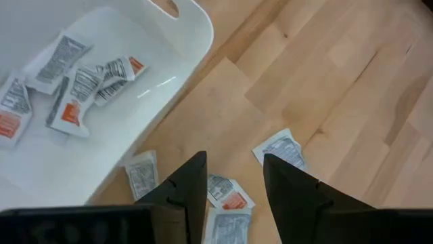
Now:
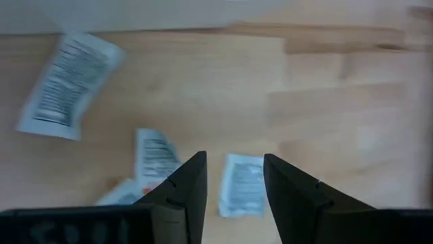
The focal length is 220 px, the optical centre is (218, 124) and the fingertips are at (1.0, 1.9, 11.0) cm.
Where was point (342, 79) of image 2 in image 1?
[285, 38]
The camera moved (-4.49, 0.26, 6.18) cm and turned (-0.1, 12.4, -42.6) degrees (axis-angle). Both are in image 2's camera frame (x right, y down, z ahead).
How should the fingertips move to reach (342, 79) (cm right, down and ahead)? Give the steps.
Same point in image 1: (285, 38)
Lens distortion: small
With the camera's turn undone = (285, 38) rotated by (0.1, -12.4, 42.6) degrees = (277, 91)
Parallax in x = 277 − 342 = -65 px
Pixels from centre = 277 − 218 = 59 px
Depth = (focal length × move right − pixels from centre × move ahead) ÷ parallax = (220 × (-4.49) − 59 × 6.18) ÷ (-65) = (-987.8 − 364.62) ÷ (-65) = -1352.42 ÷ (-65) = 20.8 cm
Right of the camera = (x − centre x) × depth ÷ focal length = (342 − 218) × 20.8 ÷ 220 = 11.7 cm
Down from the camera = (y − centre y) × depth ÷ focal length = (79 − 124) × 20.8 ÷ 220 = -4.3 cm
Offset = (right, down, depth) − fingertips = (11.7, -4.3, 20.8) − (1.0, 1.9, 11.0) = (10.7, -6.2, 9.8) cm
Between the fingers? no
